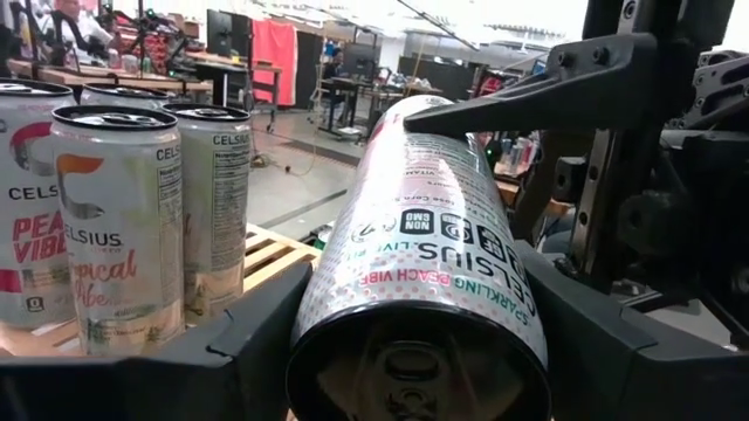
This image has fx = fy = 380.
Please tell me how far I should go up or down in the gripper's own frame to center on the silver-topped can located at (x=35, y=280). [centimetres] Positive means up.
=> -6.7
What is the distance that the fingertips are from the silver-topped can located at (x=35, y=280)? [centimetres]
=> 26.6
